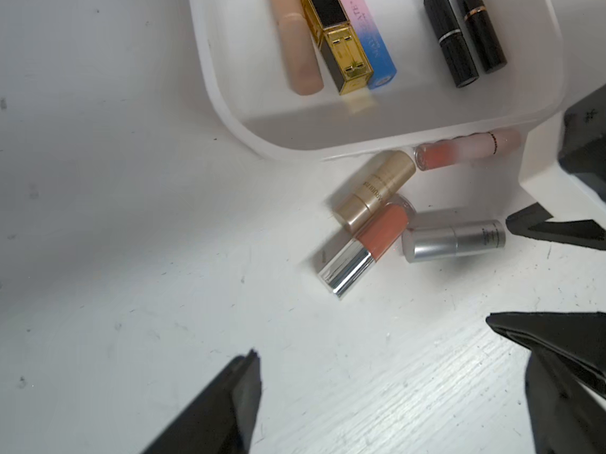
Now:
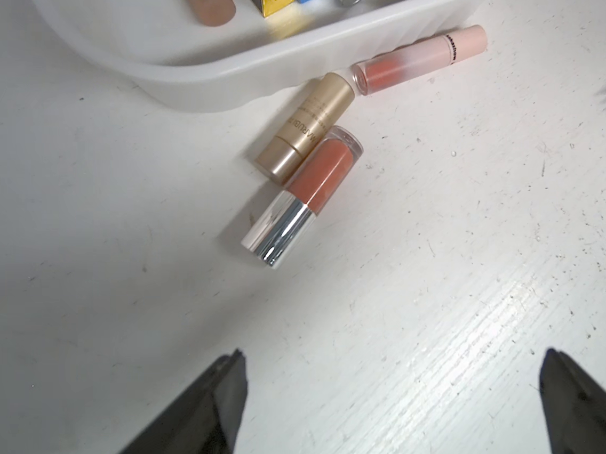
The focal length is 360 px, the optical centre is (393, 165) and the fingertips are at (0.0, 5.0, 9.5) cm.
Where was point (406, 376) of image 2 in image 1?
[421, 402]
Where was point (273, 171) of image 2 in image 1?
[348, 222]
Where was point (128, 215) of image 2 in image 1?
[236, 236]
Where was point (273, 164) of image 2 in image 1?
[349, 216]
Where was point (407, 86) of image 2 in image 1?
[456, 167]
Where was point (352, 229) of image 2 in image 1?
[396, 276]
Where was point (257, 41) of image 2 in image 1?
[339, 112]
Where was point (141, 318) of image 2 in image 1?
[235, 319]
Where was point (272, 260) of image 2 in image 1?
[340, 293]
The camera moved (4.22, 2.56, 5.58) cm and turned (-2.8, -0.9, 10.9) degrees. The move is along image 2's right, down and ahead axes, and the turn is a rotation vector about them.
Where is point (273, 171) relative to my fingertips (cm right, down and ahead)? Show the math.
Same point in image 1: (348, 222)
Lens distortion: small
With the camera's turn undone = (348, 222) rotated by (2.8, 0.9, -10.9) degrees = (364, 211)
Parallax in x = 364 - 273 = 91 px
Pixels from centre = 364 - 393 = -29 px
Depth = (focal length * move right - pixels from centre * move ahead) / parallax = (360 * 4.22 - (-29) * 5.58) / 91 = (1519.2 - (-161.82)) / 91 = 1681.02 / 91 = 18.5 cm
Right of the camera = (x - centre x) * depth / focal length = (273 - 393) * 18.5 / 360 = -6.2 cm
Down from the camera = (y - centre y) * depth / focal length = (171 - 165) * 18.5 / 360 = 0.3 cm
Offset = (right, down, depth) - fingertips = (-6.2, 0.3, 18.5) - (0.0, 5.0, 9.5) = (-6.2, -4.7, 9.0) cm
Would the fingertips close on that exact spot? no
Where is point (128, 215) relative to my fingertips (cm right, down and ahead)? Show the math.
Same point in image 1: (236, 236)
Lens distortion: small
With the camera's turn undone = (236, 236) rotated by (2.8, 0.9, -10.9) degrees = (259, 245)
Parallax in x = 259 - 128 = 131 px
Pixels from centre = 259 - 393 = -134 px
Depth = (focal length * move right - pixels from centre * move ahead) / parallax = (360 * 4.22 - (-134) * 5.58) / 131 = (1519.2 - (-747.72)) / 131 = 2266.92 / 131 = 17.3 cm
Right of the camera ~ -12.8 cm
Down from the camera ~ 2.2 cm
Offset = (right, down, depth) - fingertips = (-12.8, 2.2, 17.3) - (0.0, 5.0, 9.5) = (-12.8, -2.8, 7.8) cm
Would the fingertips close on that exact spot? no
